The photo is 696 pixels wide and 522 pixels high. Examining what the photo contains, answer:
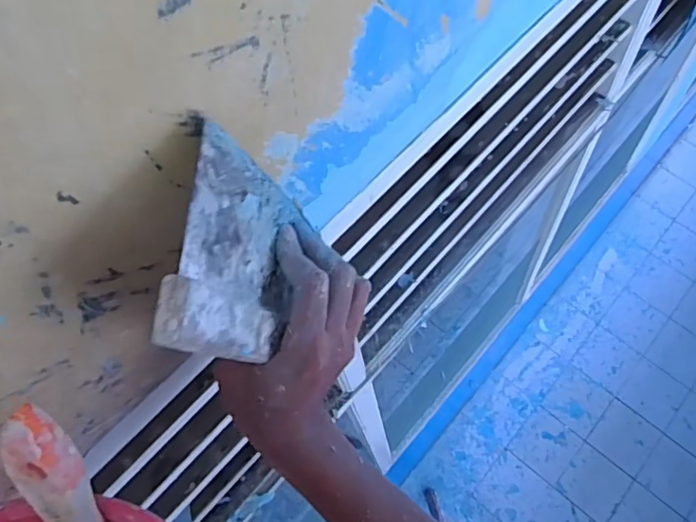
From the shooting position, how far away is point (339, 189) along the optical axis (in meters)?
0.44

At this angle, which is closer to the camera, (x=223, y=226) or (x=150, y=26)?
(x=150, y=26)

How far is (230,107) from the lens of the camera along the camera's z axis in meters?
0.30

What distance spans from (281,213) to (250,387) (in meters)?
0.12

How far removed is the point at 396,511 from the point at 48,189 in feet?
0.99

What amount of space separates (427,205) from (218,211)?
0.43 m

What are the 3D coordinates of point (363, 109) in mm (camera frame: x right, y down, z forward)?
(14, -106, 396)

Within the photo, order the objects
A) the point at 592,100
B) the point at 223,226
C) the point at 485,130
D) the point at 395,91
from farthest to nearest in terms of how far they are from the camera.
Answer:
the point at 592,100
the point at 485,130
the point at 395,91
the point at 223,226

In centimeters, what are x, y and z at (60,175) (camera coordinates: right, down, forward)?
(-11.9, -3.5, 25.1)

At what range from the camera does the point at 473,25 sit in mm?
445

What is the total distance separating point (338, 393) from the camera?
85.4 centimetres

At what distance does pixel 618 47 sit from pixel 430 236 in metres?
0.52

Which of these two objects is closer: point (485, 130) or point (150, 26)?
point (150, 26)

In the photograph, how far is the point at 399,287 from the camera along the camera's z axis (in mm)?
824

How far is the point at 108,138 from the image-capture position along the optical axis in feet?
0.84

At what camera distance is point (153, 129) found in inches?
10.76

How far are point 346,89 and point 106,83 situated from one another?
0.536 ft

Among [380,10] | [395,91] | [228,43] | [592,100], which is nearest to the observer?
[228,43]

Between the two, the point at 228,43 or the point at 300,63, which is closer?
the point at 228,43

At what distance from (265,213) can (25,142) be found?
0.471ft

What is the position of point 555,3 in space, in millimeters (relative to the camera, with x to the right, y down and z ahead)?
(217, -267, 561)

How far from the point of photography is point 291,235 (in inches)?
14.91

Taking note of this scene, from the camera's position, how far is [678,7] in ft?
3.47
